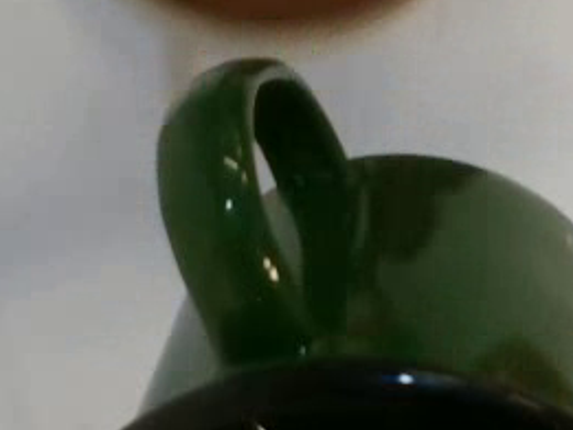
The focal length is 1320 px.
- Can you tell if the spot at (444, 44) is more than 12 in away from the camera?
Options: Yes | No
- Yes
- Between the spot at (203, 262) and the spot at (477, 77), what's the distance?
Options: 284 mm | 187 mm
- 284 mm
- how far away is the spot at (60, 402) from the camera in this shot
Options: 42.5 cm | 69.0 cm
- 42.5 cm
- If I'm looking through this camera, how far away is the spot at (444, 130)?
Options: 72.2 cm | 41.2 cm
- 41.2 cm
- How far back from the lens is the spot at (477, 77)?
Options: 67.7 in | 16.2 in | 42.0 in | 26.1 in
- 16.2 in
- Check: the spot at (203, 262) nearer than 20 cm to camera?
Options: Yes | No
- Yes
